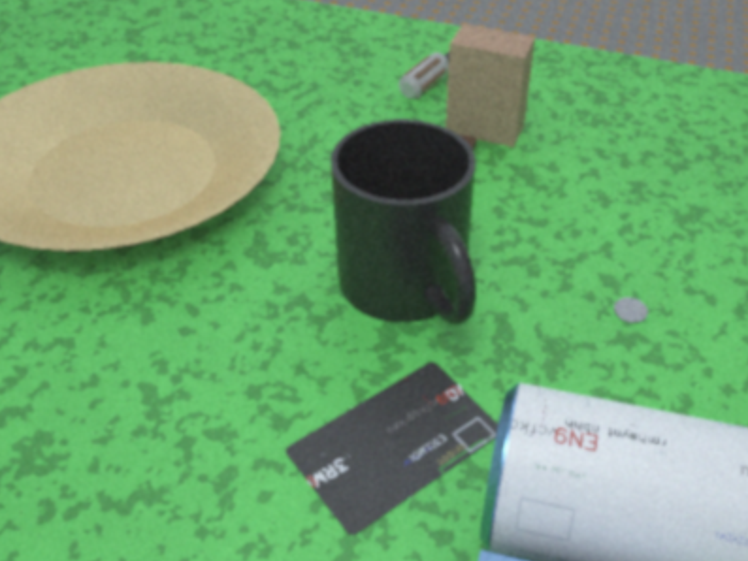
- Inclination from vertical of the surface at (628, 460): 75°
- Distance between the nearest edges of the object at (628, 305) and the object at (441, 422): 9.7 centimeters
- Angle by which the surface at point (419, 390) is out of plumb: 90°
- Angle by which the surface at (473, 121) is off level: 90°
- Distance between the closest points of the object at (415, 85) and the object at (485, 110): 2.6 centimeters
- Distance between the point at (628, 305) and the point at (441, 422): 12.7 centimeters
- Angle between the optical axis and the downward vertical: 46°
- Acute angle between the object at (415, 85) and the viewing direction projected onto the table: 35°
